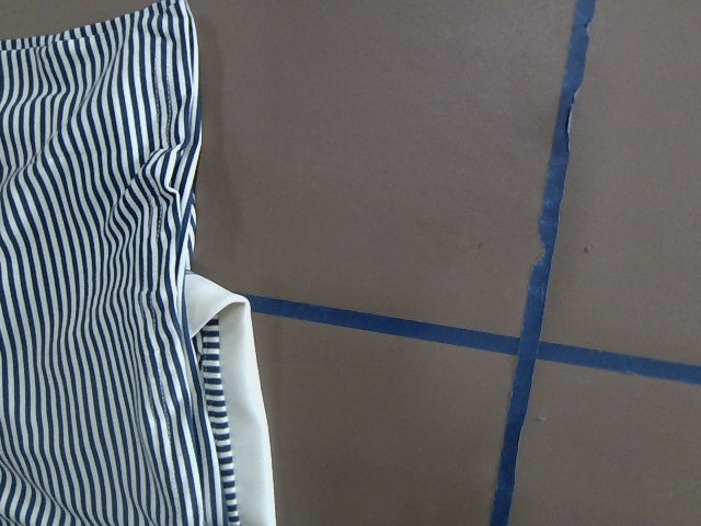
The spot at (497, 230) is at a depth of 27.8 cm.
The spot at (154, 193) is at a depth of 27.6 cm.
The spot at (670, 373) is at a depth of 27.0 cm.
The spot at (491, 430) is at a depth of 28.0 cm.
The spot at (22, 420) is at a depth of 28.1 cm.
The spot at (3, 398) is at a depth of 28.4 cm.
